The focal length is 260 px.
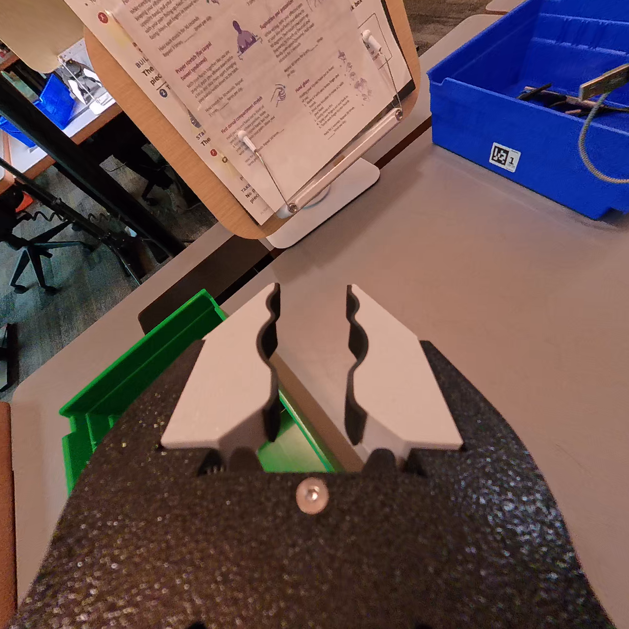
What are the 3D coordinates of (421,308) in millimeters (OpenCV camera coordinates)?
(135, -7, 334)

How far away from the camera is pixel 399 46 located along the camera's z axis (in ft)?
1.088

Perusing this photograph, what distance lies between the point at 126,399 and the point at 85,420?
0.042 meters

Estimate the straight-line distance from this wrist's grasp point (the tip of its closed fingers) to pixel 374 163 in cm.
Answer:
42.1

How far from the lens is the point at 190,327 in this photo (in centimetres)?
33.2

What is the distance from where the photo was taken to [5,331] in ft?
5.957

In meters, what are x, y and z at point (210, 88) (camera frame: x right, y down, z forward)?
(-0.105, -0.229, 0.267)

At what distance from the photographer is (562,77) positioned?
40.3cm

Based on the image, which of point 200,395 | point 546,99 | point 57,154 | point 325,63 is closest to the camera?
point 200,395

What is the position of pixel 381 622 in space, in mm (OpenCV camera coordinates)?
(9, 43, 37)

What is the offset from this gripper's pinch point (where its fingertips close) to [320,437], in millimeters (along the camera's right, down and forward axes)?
(7, 155, 149)

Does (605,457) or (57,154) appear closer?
(605,457)

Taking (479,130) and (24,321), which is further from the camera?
(24,321)

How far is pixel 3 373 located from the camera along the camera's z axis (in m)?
1.668

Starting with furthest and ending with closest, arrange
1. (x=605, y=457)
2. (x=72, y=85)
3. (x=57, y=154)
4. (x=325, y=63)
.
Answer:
(x=72, y=85)
(x=57, y=154)
(x=325, y=63)
(x=605, y=457)

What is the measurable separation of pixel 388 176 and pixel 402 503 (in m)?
0.492

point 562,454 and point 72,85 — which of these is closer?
point 562,454

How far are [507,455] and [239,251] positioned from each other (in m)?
0.474

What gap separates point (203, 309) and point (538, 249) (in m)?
0.417

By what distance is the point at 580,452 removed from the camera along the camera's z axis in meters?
0.235

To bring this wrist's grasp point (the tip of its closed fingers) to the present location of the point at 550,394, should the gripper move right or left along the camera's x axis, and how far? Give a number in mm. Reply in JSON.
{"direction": "right", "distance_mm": 231}

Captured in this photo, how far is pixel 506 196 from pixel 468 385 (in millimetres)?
407

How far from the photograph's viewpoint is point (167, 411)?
0.228ft

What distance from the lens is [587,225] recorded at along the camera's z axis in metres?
0.317

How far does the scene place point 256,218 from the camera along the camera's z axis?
12.63 inches

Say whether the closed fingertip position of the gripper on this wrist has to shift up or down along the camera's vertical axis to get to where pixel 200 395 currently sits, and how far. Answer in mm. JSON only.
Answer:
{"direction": "down", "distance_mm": 37}

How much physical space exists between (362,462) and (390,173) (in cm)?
43.8
